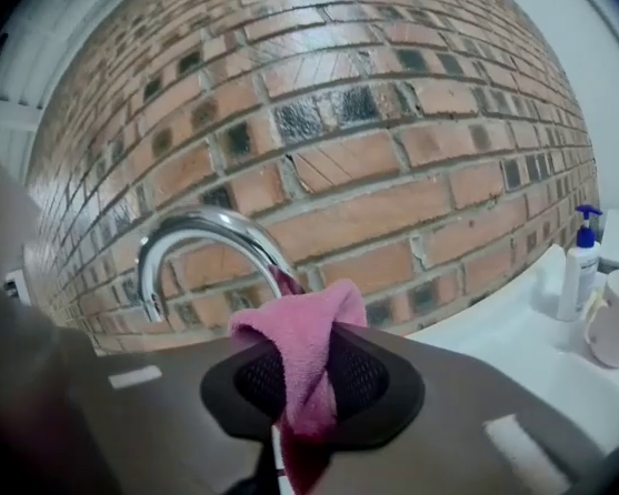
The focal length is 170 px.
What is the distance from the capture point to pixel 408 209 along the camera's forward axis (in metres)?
0.165

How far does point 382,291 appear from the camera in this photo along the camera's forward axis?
0.607 ft

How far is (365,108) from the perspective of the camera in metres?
0.145

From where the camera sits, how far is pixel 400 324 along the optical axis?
7.56 inches

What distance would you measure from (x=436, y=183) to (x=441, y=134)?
0.064 meters

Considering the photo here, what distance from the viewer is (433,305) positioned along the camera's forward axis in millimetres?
185

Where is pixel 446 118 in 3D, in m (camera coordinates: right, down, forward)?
(0.168, -0.160, 0.137)

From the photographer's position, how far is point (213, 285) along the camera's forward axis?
7.72 inches

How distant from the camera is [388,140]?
151 mm

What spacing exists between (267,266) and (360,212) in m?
0.114

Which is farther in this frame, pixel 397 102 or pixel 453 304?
pixel 453 304

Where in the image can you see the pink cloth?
[300, 341]

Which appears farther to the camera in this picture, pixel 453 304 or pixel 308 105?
pixel 453 304

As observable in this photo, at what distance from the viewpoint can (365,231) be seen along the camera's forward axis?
6.80 inches

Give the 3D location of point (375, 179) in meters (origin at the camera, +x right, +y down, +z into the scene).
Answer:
(0.069, -0.072, 0.161)

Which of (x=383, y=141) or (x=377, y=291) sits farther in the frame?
(x=377, y=291)

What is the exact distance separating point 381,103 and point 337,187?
0.113 m

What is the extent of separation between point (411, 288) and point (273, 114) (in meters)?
0.256

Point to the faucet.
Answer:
(201,235)
